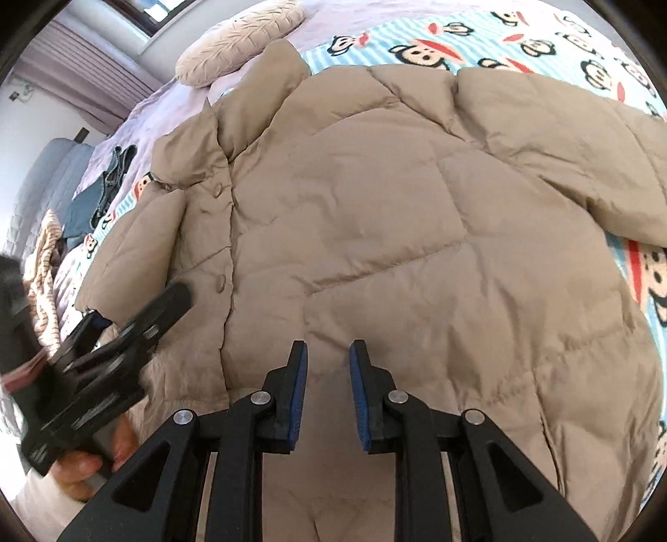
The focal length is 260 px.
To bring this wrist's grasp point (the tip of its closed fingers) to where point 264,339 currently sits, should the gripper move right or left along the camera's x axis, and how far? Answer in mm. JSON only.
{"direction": "left", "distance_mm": 39}

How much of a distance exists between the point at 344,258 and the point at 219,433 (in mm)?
108

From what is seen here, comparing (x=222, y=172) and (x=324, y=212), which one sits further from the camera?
(x=222, y=172)

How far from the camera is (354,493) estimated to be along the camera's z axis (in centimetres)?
9.4

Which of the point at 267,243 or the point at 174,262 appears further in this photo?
the point at 174,262

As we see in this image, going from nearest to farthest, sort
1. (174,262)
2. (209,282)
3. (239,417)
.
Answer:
(239,417)
(209,282)
(174,262)

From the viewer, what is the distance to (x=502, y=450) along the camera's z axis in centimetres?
4.5

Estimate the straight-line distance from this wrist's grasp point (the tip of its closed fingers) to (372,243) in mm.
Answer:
64

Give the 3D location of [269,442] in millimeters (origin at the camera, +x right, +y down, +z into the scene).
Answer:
(-16, 44, 61)

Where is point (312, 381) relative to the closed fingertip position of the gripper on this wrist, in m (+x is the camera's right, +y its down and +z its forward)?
(-0.009, 0.015, 0.000)

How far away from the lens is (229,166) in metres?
0.224

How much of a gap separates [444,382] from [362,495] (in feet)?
0.227

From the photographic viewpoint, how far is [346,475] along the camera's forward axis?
100 millimetres

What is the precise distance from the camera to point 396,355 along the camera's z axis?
11.4cm

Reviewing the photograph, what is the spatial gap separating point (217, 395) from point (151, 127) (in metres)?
0.885

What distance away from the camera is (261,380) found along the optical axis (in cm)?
14.4

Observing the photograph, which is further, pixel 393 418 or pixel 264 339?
pixel 264 339

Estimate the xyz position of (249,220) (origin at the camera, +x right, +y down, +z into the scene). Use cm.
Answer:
(-6.1, -5.0, 19.2)

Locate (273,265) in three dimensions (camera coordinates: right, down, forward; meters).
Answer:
(-0.035, -0.012, 0.166)

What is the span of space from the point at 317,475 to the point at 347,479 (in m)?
0.016

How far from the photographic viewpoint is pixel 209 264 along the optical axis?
7.64 inches

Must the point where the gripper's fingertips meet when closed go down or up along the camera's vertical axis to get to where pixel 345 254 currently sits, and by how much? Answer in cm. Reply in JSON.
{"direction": "up", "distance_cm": 5.3}

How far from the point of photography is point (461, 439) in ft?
0.183

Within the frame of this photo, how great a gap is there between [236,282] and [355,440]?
132 mm

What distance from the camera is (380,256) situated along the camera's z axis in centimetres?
13.3

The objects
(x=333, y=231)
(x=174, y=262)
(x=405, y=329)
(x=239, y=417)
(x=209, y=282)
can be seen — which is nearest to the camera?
(x=239, y=417)

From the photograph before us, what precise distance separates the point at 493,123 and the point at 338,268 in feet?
0.472
